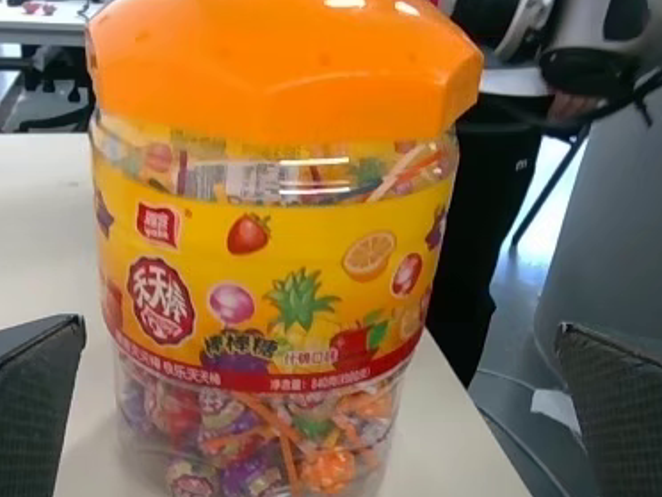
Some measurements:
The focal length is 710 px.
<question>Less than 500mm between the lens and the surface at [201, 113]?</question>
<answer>yep</answer>
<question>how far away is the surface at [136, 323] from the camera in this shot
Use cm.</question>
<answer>Somewhere near 24.0cm.</answer>
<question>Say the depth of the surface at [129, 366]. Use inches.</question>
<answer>Somewhere near 10.4in.</answer>
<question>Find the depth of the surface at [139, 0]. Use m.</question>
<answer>Its depth is about 0.219m.</answer>
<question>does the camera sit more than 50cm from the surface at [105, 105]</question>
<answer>nope</answer>
